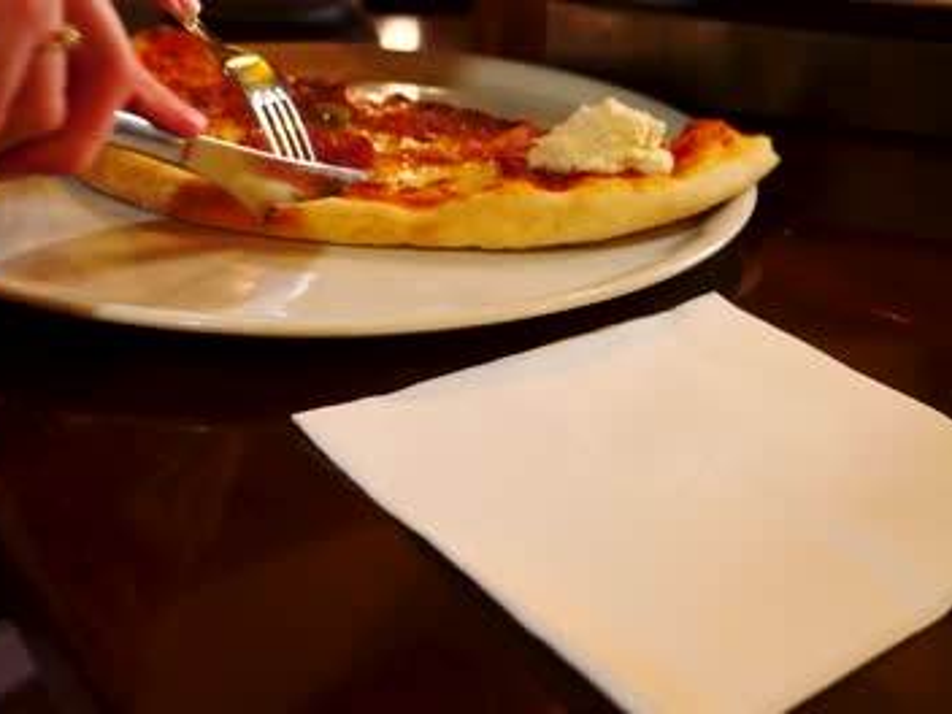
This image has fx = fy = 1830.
Side to side, the width of the knife at (236, 166) is about 1.7 centimetres.
The object referred to as the pizza at (444, 166) is roughly 27.5 centimetres long.
The picture puts the knife at (236, 166) at a depth of 69.7 centimetres.
The 3D distance between the pizza at (444, 166) and the fork at (258, 93) comes to 8.5 centimetres.
